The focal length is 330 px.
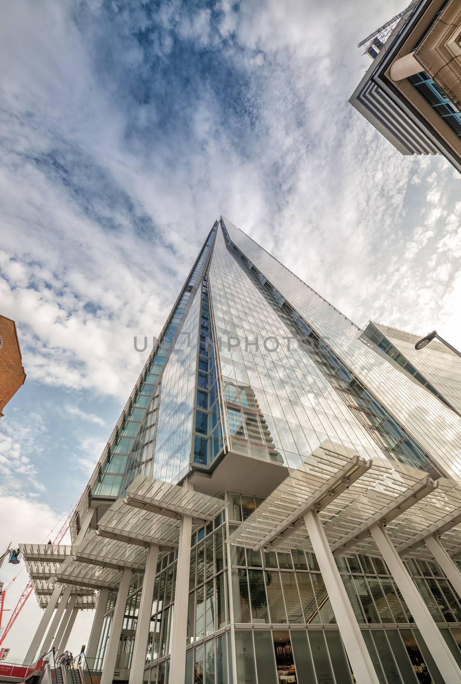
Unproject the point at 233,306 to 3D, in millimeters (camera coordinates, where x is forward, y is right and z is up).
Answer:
(50125, 524, 5467)

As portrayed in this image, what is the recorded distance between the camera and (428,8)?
18.0m

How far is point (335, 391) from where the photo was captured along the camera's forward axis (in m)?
44.6

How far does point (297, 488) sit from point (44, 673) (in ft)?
53.9

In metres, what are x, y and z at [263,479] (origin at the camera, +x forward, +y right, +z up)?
(24.36, 2.48, -10.26)

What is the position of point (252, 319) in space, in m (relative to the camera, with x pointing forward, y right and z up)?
(48.44, 3.29, 3.26)

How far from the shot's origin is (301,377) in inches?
1479

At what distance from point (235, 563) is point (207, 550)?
321 cm

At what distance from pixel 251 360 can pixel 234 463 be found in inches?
500

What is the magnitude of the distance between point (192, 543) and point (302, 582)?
27.2ft

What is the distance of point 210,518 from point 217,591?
161 inches

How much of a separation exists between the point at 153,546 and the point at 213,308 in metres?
28.3

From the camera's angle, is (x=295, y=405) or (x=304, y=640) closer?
(x=304, y=640)

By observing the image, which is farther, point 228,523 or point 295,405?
point 295,405

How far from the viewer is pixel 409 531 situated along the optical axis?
2178 centimetres

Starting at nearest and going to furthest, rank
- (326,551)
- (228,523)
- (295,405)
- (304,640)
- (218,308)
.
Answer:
(326,551)
(304,640)
(228,523)
(295,405)
(218,308)

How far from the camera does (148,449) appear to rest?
121 ft

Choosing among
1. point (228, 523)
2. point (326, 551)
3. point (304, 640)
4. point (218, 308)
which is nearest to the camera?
point (326, 551)

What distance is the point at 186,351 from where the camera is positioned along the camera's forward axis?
1588 inches

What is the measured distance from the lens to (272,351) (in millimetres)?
39438

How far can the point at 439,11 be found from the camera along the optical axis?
1784 centimetres

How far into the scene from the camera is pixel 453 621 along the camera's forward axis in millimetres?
24469
